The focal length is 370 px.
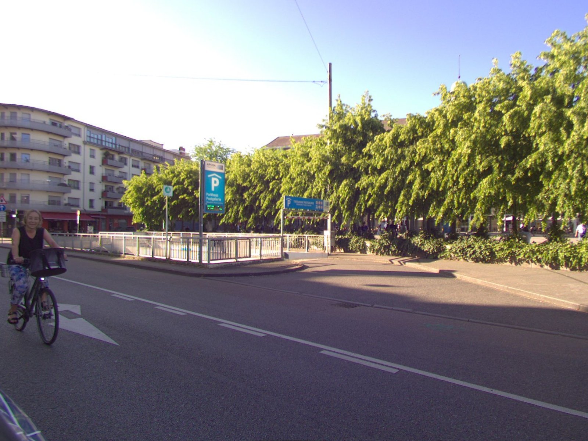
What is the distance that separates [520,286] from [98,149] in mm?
68426

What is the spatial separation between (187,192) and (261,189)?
9.44m

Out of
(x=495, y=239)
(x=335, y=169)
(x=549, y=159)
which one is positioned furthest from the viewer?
(x=335, y=169)

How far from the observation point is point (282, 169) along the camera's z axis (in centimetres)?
2527

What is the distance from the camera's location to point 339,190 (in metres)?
18.4

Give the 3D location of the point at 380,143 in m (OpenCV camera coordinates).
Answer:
(4.11, -3.55, 17.45)

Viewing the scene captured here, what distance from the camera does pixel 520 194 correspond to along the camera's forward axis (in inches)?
496

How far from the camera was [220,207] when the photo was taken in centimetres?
1476

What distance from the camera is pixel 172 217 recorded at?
33.9 meters

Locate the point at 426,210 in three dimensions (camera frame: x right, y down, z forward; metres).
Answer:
(5.86, -0.42, 16.25)

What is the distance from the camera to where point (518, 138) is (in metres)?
13.5

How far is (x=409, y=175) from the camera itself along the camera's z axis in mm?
16724

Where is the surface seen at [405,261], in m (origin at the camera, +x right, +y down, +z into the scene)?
(4.69, 1.69, 15.45)

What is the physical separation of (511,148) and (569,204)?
285cm

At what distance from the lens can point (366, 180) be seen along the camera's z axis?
18000 millimetres

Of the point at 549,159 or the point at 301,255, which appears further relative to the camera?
the point at 301,255

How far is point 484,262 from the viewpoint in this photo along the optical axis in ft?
47.1

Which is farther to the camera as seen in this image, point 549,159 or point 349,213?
point 349,213

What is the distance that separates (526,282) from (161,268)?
1198 centimetres

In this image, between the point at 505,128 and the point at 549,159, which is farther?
the point at 505,128

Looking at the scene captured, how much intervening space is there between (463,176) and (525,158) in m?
2.88

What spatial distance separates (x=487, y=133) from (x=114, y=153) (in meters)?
67.3

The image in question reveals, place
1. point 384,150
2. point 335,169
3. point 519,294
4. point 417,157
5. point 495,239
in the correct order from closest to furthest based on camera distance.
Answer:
point 519,294 → point 495,239 → point 417,157 → point 384,150 → point 335,169
